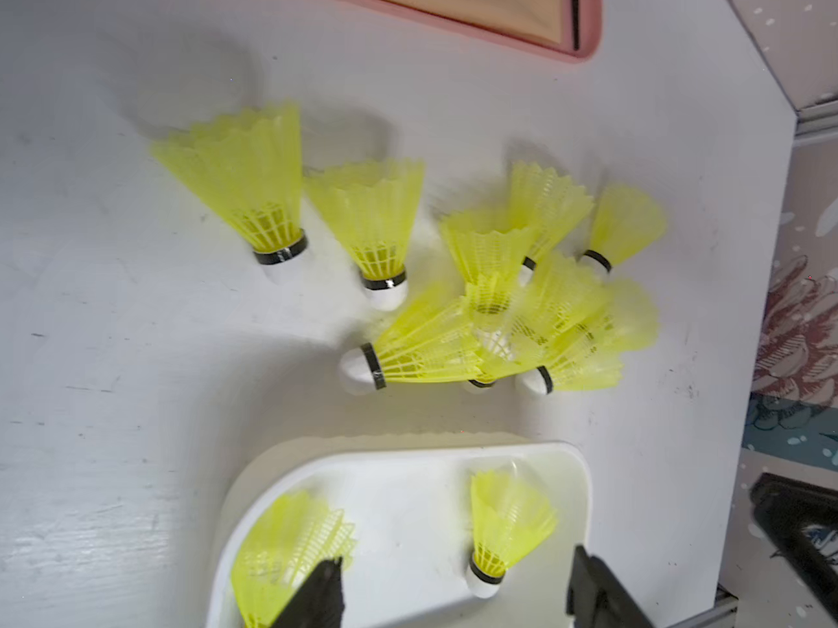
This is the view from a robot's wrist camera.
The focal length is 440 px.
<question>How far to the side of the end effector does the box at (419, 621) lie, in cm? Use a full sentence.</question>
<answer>In the left-right direction, the box at (419, 621) is displaced from the claw by 3.1 cm to the left.</answer>
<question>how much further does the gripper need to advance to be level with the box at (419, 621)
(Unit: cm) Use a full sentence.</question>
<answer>Looking down the gripper's axis, the fingertips are behind the box at (419, 621) by 12.4 cm.</answer>
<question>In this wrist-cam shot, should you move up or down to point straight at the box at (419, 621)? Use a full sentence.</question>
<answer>Judging by the wrist camera, the tool tip reaches alignment with the box at (419, 621) by moving down.</answer>
